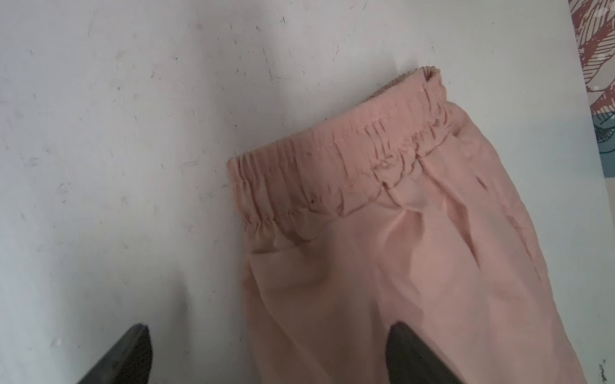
Question: Can you tell how far the pink shorts @ column 406, row 246 is from the camera?
Options: 6 inches | 12 inches
Answer: 6 inches

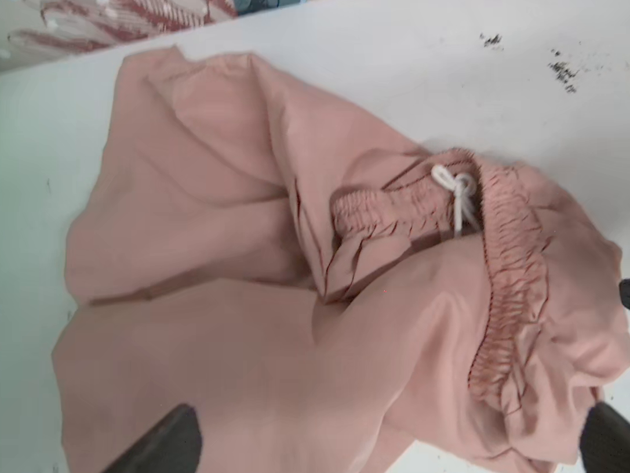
Question: Can you tell how far the spot at pixel column 590, row 295 is from the camera?
Options: 9 inches | 16 inches
Answer: 9 inches

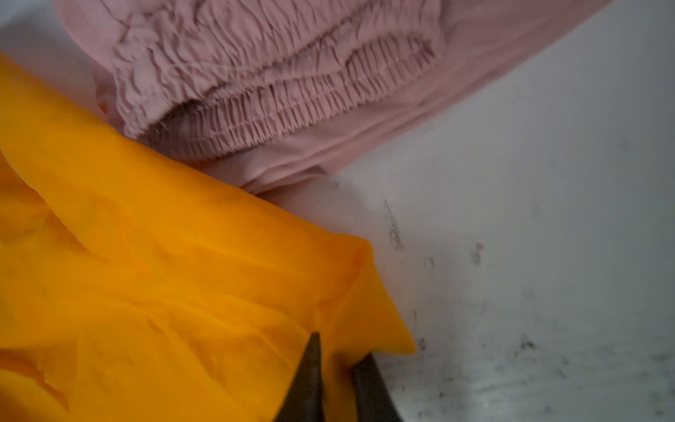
Question: Can you tell how far the pink shorts @ column 292, row 90 is from the camera?
Options: 4 inches | 15 inches | 8 inches
Answer: 4 inches

